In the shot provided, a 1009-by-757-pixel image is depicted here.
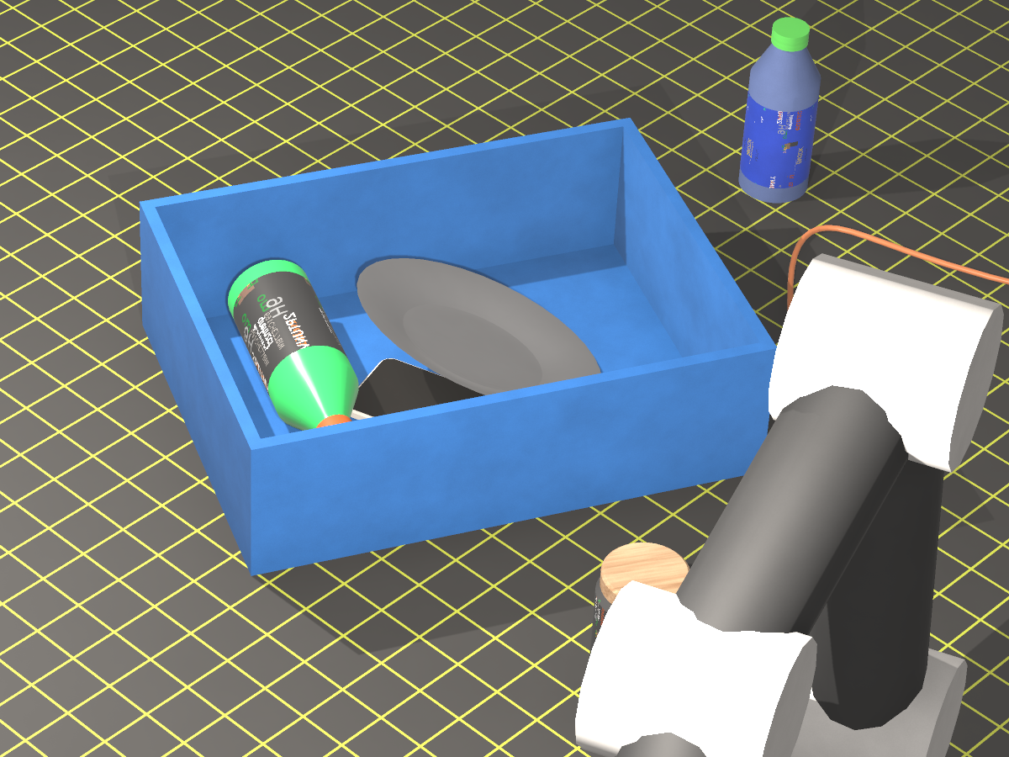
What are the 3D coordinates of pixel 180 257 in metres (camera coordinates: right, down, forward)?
(-0.249, -0.093, 2.740)

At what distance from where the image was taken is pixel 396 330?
268.5 cm

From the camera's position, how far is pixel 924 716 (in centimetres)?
225.6

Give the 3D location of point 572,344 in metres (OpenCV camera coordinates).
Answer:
(0.053, -0.027, 2.779)

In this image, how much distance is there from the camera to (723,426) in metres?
2.64

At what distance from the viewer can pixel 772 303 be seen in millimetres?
2839

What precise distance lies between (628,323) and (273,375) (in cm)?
30.8

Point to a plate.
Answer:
(470, 326)

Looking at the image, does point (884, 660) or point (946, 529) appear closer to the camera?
point (884, 660)

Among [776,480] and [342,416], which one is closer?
[776,480]

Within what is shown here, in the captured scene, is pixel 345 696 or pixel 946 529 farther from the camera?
pixel 946 529

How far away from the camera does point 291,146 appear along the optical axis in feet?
9.75

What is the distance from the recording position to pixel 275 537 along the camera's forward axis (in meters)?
2.55

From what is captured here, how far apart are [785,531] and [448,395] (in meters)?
0.78

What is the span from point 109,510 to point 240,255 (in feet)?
0.84

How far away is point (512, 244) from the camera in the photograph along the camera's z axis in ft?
9.34

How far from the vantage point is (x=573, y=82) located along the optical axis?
3061mm

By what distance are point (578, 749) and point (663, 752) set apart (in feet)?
1.67
